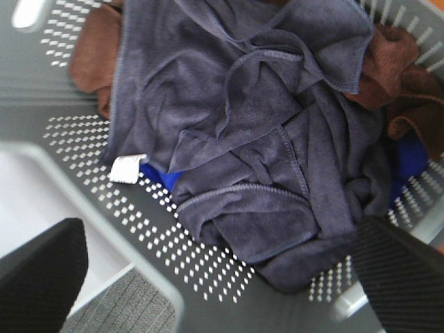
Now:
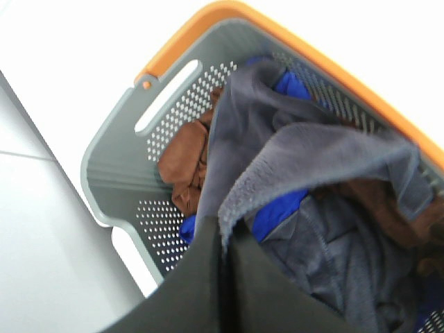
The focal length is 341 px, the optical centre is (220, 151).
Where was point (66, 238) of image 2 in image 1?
out of view
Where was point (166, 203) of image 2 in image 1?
[92, 117]
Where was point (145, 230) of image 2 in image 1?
[59, 151]
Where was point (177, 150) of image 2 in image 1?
[88, 47]
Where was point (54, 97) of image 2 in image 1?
out of view
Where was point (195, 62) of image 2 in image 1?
out of view
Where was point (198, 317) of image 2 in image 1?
on the gripper
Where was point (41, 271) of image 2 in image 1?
out of view
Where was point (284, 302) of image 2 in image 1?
on the gripper
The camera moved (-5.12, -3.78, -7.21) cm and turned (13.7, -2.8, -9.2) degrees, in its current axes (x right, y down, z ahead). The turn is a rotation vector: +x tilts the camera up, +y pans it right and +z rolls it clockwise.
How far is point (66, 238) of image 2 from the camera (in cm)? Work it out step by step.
Match in image 1: out of view, so can't triangulate
Depth ≈ 53.8 cm
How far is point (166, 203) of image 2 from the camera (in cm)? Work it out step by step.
Match in image 1: (92, 117)
Lens distortion: small
Corrected for the turn = (92, 117) rotated by (-13.7, 2.8, 9.2) degrees = (111, 180)
Shift in x = 111 − 166 = -55 px
Pixels from centre = 111 − 220 = -109 px
Depth = (focal length × move right − pixels from centre × move ahead) / shift = (341 × (-5.12) − (-109) × (-7.21)) / (-55) = (-1745.92 − 785.89) / (-55) = -2531.81 / (-55) = 46.0 cm
